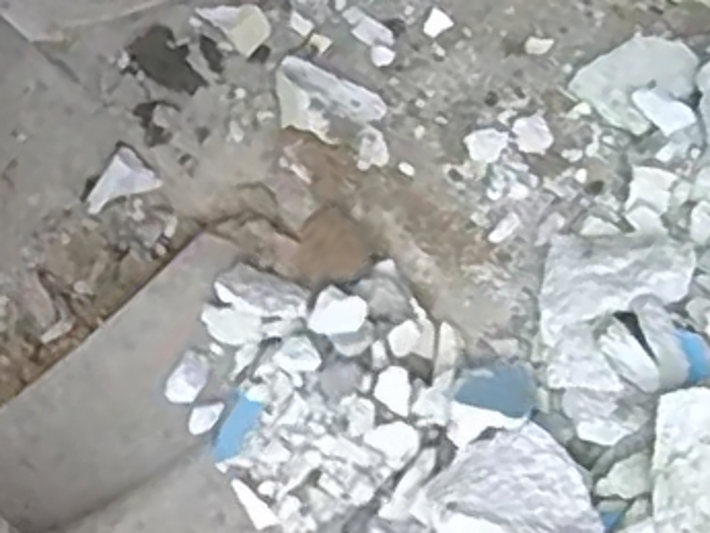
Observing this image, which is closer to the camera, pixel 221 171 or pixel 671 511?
pixel 671 511

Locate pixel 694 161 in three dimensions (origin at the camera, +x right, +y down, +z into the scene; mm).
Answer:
(282, -87, 962)

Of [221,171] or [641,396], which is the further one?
[221,171]

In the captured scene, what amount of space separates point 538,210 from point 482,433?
0.233 meters

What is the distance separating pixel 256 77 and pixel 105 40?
0.134m

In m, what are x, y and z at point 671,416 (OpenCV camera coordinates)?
(0.207, 0.098, 0.761)

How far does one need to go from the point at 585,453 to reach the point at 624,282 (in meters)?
0.128

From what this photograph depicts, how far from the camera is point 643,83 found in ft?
3.254

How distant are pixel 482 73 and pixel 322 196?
7.53 inches

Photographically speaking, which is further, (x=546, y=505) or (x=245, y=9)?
(x=245, y=9)

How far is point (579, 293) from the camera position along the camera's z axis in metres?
0.853

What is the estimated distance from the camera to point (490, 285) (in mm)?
923

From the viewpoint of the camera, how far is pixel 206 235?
956 mm

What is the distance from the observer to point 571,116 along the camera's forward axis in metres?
0.997

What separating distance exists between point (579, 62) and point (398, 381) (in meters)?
0.357

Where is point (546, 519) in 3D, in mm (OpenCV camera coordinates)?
(121, 160, 739)

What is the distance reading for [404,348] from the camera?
88.4cm

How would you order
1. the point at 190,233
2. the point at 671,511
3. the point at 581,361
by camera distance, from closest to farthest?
the point at 671,511
the point at 581,361
the point at 190,233

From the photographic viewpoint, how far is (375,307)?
2.909 ft

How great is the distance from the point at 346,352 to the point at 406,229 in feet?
0.405

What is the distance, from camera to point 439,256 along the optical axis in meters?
0.934

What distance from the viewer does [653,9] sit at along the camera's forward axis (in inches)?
42.31

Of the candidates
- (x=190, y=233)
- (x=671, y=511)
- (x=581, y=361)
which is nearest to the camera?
(x=671, y=511)
